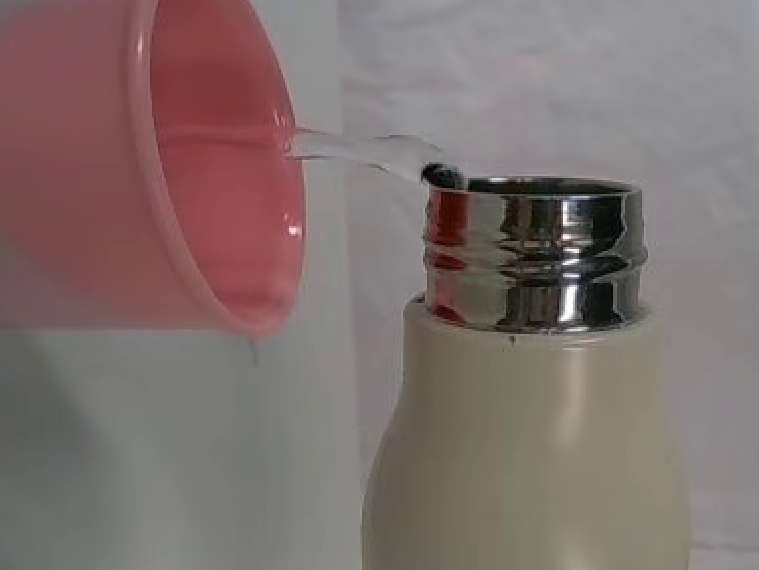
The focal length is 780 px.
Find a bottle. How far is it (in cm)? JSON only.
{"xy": [526, 537], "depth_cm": 13.5}
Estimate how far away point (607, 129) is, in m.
0.580
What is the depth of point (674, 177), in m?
0.573
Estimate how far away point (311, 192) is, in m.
0.450
